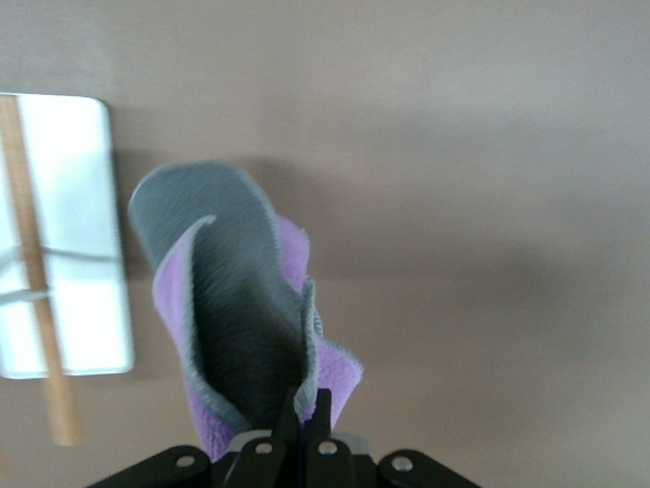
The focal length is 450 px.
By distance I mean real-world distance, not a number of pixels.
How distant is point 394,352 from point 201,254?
1.034 feet

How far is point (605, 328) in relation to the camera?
524 mm

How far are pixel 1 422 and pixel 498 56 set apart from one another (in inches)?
22.18

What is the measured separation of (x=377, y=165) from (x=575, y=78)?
0.209 meters

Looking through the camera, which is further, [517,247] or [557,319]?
[557,319]

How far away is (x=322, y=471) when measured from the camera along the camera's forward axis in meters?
0.104

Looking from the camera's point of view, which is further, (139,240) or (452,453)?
(452,453)

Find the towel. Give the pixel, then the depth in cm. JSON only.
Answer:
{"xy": [239, 314], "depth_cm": 21.2}

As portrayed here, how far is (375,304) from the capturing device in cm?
45.3

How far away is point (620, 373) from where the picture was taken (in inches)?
21.66

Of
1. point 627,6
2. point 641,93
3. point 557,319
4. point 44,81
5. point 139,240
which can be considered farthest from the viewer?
point 557,319

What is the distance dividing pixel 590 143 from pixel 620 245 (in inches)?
5.06

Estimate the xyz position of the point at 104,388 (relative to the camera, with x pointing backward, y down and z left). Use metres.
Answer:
(-0.422, 0.137, 0.208)

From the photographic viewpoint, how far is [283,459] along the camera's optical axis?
112 millimetres

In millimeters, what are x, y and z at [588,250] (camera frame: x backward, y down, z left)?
(-486, 8, -290)

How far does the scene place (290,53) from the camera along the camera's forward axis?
0.370 meters

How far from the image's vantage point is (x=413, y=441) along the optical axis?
20.36 inches

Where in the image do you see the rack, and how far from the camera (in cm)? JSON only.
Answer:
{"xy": [33, 235], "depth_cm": 28.4}

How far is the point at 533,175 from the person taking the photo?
446 millimetres
